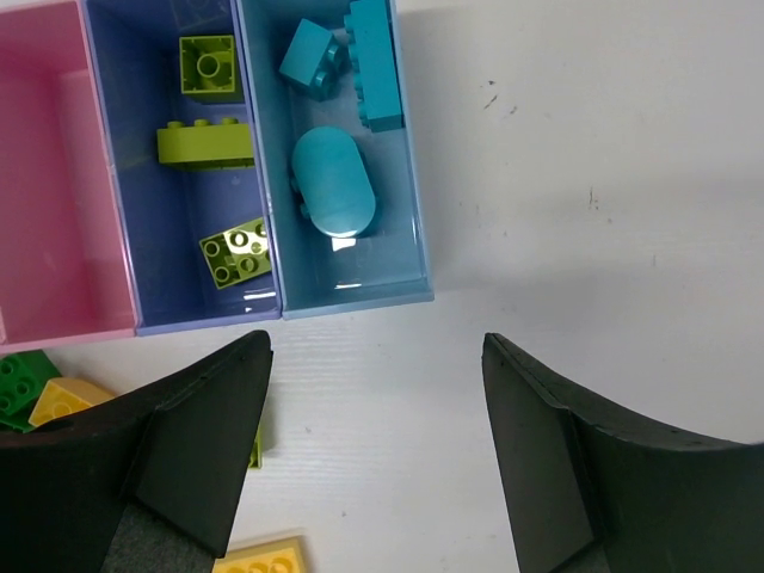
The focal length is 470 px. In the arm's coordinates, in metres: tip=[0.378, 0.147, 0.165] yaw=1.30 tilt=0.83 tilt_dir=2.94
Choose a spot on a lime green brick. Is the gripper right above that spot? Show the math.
Lime green brick: at (236, 256)
Where the gripper would land: (402, 303)
Offset right in the picture: about -0.097 m
Offset up in the picture: about 0.028 m
Picture right, in the arm's axes = (cos(yaw), sin(yaw)) = (cos(1.30), sin(1.30)) = (0.267, 0.964)
Picture up, in the arm's axes = (-sin(yaw), cos(yaw)) = (-0.964, 0.267)
Move = offset right * picture right + offset up * picture up = -0.097 * (0.267, 0.964) + 0.028 * (-0.964, 0.267) = (-0.053, -0.086) m
Target = tip + move = (0.378, 0.147) + (-0.053, -0.086) = (0.325, 0.061) m
Length of the move = sqrt((-0.053)^2 + (-0.086)^2) = 0.101 m
Lined up (within 0.02 m)? 0.101 >= 0.02, so no
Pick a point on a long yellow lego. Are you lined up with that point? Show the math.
Long yellow lego: at (65, 396)
Where the gripper would land: (402, 303)
Offset right in the picture: about -0.210 m
Offset up in the picture: about -0.059 m
Picture right, in the arm's axes = (cos(yaw), sin(yaw)) = (cos(1.30), sin(1.30)) = (0.267, 0.964)
Picture up, in the arm's axes = (-sin(yaw), cos(yaw)) = (-0.964, 0.267)
Move = offset right * picture right + offset up * picture up = -0.210 * (0.267, 0.964) + (-0.059) * (-0.964, 0.267) = (0.001, -0.218) m
Target = tip + move = (0.378, 0.147) + (0.001, -0.218) = (0.379, -0.071) m
Length of the move = sqrt(0.001^2 + (-0.218)^2) = 0.218 m
Lined up (within 0.02 m)? 0.218 >= 0.02, so no
